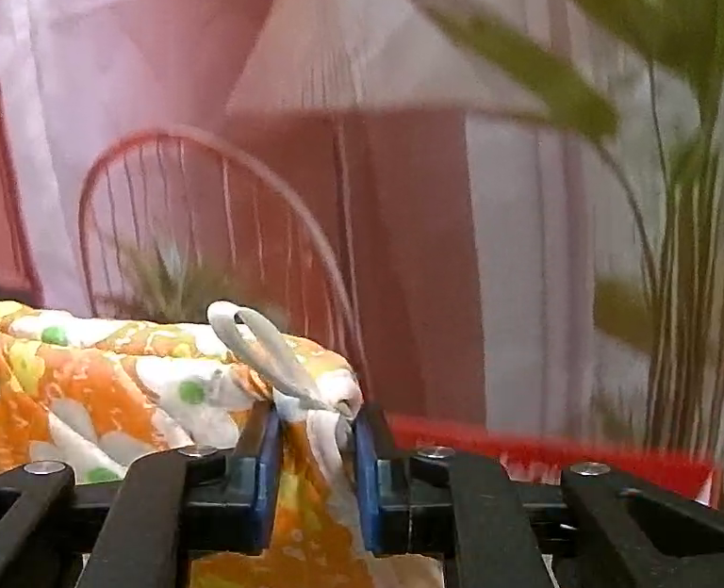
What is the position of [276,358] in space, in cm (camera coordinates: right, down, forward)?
(-1.7, 1.3, 13.9)

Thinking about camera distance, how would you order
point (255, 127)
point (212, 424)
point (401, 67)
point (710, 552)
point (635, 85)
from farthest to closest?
1. point (255, 127)
2. point (401, 67)
3. point (635, 85)
4. point (212, 424)
5. point (710, 552)

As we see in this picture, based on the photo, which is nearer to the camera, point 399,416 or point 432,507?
point 432,507

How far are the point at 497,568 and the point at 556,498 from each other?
24 millimetres

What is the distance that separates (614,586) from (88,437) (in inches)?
5.02

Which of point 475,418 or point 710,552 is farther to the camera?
point 475,418

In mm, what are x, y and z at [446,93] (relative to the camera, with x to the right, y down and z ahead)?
(64, -148, 510)

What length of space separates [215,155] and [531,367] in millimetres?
342

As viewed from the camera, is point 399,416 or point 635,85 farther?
point 399,416

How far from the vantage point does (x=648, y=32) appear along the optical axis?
1.412ft

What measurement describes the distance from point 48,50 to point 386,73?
1.553ft

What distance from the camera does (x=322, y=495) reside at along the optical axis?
0.439ft

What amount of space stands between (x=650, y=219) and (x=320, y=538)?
1.390ft

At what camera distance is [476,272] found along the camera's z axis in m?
0.56

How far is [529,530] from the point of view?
0.251ft

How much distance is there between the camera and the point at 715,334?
49.5cm

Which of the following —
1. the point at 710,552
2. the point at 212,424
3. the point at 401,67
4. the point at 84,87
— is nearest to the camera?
the point at 710,552

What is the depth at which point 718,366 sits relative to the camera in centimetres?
50.3

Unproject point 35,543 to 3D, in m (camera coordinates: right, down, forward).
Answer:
(-0.037, 0.029, 0.072)

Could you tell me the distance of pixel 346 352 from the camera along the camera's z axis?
2.104 ft

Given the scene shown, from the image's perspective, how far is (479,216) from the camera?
0.54 m

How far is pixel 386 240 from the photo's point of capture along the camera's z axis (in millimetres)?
584

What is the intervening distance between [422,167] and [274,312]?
0.699ft
